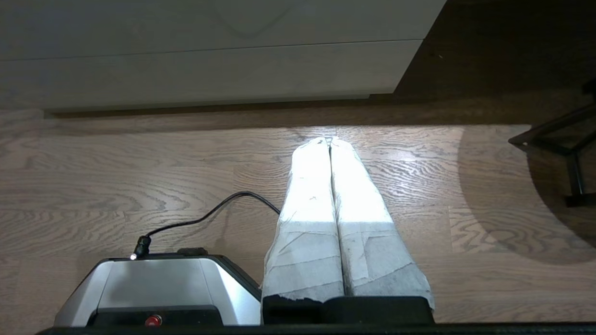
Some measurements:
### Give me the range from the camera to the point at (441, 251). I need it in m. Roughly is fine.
approx. 0.83 metres

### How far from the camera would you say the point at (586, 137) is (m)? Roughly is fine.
approx. 0.83 metres

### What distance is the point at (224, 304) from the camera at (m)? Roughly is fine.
approx. 0.60 metres

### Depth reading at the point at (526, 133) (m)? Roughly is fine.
approx. 0.81 metres

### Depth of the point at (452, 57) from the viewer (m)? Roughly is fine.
approx. 0.93 metres

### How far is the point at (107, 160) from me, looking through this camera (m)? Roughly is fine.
approx. 0.94 metres

